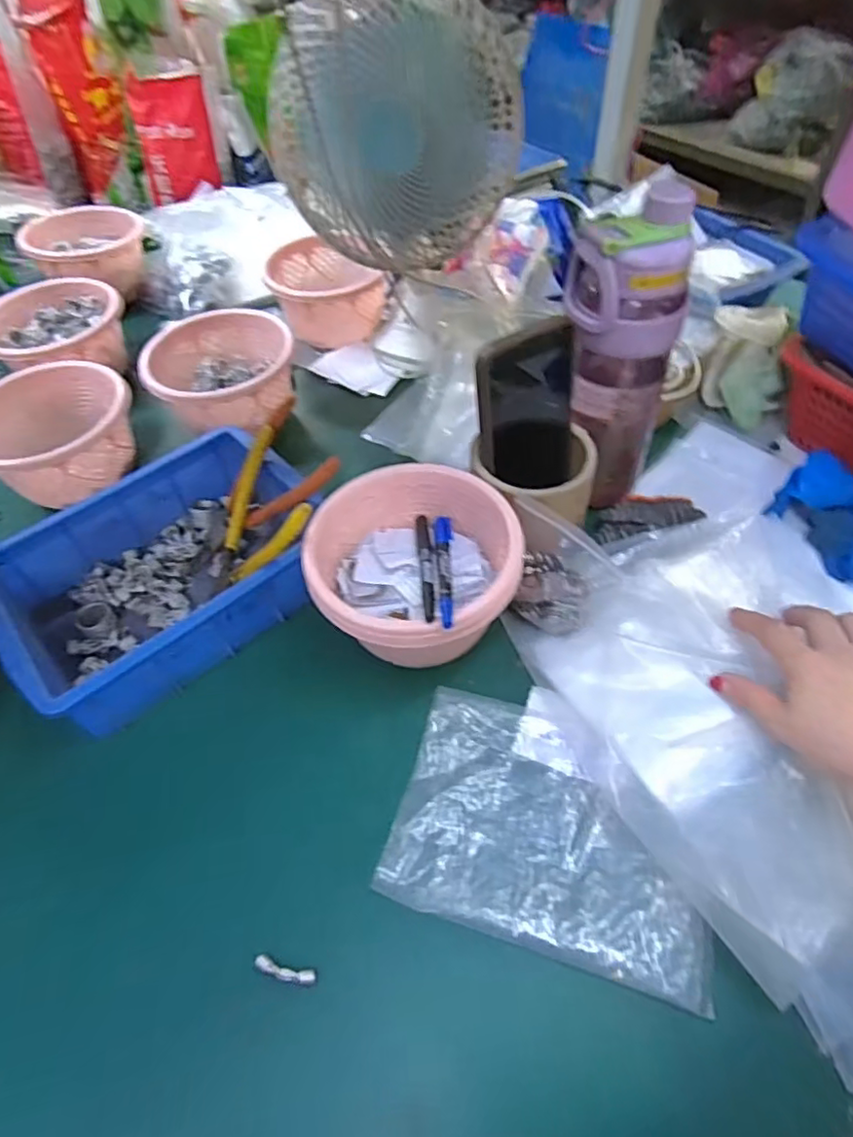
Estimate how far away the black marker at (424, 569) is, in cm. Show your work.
Edges: (420, 515), (433, 622)
Physical size across the line of sight ~ 7.7 cm
Size in pixels = sqrt((433 - 420)**2 + (622 - 515)**2) = 108 px
Focal length ~ 620 px
Distance from the camera = focal length * physical size / size in pixels = 620 * 7.7 / 108 = 44.2 cm
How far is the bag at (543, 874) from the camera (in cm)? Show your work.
Edges: (388, 831), (712, 952)
Physical size across the line of sight ~ 22.0 cm
Size in pixels = sqrt((712 - 388)**2 + (952 - 831)**2) = 346 px
Distance from the camera = focal length * physical size / size in pixels = 620 * 22.0 / 346 = 39.4 cm
